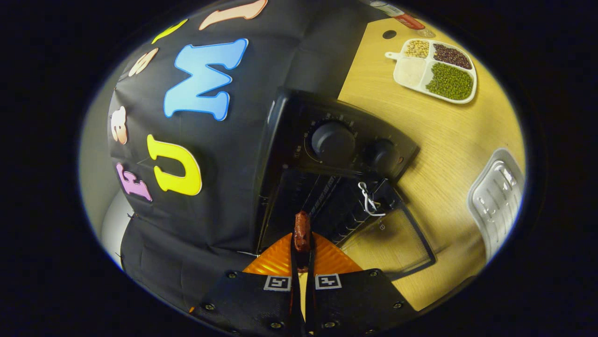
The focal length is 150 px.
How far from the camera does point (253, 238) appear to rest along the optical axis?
0.735ft

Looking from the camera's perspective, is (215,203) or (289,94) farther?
(215,203)

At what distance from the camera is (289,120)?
105 mm

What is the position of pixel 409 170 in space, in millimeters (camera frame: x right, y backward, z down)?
(162, -177, -2)

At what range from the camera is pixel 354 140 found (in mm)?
115

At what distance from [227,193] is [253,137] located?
0.30 metres

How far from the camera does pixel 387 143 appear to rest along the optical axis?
0.421 feet

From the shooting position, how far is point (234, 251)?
31.22 inches

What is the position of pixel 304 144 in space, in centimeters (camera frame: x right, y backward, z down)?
(0.4, -11.9, -2.5)

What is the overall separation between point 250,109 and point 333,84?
0.863ft

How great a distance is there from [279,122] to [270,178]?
6.0 cm

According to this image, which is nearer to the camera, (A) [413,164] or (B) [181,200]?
(A) [413,164]

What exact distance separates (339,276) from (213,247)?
1.07m

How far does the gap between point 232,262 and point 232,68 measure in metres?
1.12

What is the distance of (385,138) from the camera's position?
0.13m

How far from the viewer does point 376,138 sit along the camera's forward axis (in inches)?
5.05

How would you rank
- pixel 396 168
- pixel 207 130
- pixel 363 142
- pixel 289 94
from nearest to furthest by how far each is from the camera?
pixel 289 94
pixel 363 142
pixel 396 168
pixel 207 130

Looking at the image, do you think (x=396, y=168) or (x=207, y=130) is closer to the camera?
(x=396, y=168)

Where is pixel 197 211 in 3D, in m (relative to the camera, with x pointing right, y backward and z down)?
(-0.529, -0.620, 0.233)

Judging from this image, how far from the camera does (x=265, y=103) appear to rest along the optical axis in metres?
0.40

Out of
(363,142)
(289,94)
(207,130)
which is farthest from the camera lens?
(207,130)

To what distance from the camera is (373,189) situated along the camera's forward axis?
181mm

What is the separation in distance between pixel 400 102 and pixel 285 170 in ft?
0.76
